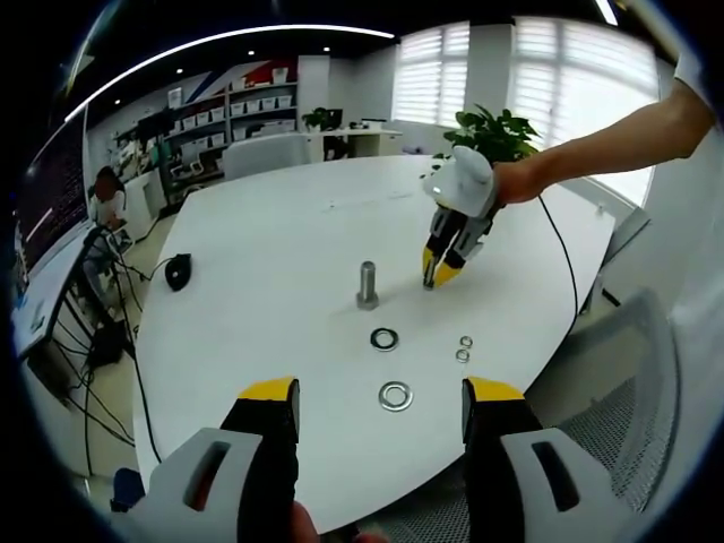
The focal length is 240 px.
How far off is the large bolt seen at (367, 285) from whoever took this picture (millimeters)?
317mm
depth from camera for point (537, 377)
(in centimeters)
24.4cm
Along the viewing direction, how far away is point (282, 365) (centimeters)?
25.7cm
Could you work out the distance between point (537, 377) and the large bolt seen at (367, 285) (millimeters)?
269mm
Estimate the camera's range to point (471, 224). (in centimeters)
29.2cm
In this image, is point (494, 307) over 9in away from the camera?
yes
